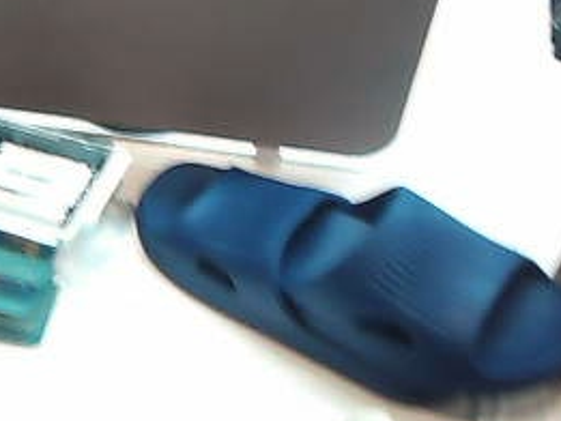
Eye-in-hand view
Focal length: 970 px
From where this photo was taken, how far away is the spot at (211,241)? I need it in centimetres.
69.9
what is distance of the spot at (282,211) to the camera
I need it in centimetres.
69.7
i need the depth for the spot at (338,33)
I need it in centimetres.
73.7
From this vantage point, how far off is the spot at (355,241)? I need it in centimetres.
67.0
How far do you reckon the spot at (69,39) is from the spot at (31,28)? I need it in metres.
0.032
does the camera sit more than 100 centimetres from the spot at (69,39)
no
